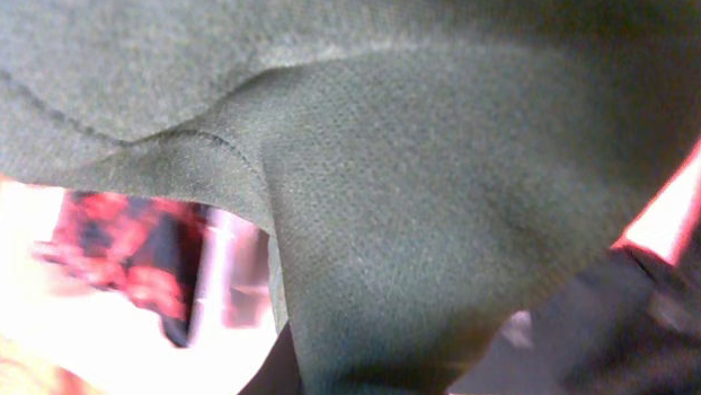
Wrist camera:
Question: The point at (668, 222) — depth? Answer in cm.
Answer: 22.7 cm

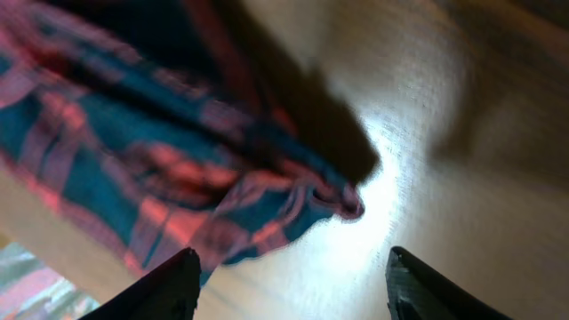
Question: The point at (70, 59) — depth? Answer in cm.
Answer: 10.6 cm

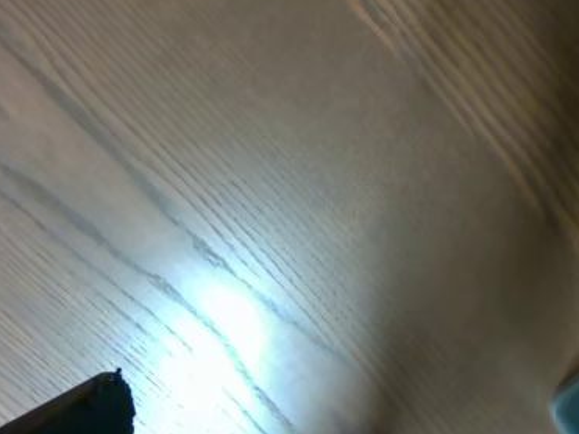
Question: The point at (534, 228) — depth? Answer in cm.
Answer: 35.6 cm

